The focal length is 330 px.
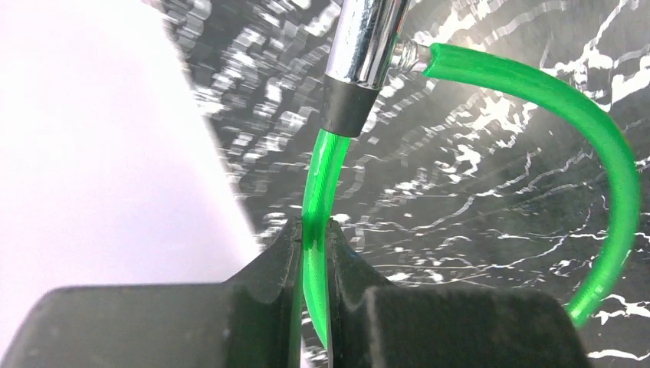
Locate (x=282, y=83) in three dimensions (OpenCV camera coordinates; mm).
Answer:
(-54, -153, 491)

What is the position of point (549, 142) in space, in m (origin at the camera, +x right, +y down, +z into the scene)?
(0.218, -0.042, 0.309)

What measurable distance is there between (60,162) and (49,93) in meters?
0.110

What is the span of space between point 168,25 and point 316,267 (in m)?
0.666

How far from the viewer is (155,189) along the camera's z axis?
0.527m

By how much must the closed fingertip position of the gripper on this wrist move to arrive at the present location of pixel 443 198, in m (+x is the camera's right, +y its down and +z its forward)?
(0.145, -0.004, 0.230)

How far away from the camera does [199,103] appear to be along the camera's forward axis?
2.039 ft

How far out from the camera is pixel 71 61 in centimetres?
51.2

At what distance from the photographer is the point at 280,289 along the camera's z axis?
0.236 feet

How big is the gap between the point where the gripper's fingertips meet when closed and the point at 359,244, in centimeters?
32.5

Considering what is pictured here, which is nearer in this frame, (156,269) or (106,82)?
(156,269)

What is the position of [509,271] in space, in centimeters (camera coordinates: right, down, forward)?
(20.4, 9.1, 35.2)

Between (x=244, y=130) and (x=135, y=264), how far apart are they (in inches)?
10.31

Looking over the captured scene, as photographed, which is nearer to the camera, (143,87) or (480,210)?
(480,210)

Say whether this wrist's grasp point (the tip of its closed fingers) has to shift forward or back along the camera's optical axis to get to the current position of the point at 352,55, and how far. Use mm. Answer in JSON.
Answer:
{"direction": "back", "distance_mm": 41}

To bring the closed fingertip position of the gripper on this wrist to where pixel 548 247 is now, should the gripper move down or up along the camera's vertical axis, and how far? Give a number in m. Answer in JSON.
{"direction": "down", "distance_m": 0.042}

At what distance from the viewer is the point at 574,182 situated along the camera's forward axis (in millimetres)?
303

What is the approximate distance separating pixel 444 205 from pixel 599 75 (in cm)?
18.2

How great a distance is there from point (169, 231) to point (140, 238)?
4.4cm

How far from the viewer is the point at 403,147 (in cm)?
39.7

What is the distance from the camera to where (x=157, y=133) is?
568mm

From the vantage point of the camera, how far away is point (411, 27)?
14.33 inches

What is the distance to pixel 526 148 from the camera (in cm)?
32.1

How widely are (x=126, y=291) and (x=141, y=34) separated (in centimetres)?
73.5

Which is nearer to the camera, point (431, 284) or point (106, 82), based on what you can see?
point (431, 284)

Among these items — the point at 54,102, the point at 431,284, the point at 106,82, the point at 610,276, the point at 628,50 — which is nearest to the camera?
the point at 610,276

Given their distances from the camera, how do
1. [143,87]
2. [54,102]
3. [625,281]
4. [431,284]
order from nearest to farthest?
[625,281], [431,284], [54,102], [143,87]
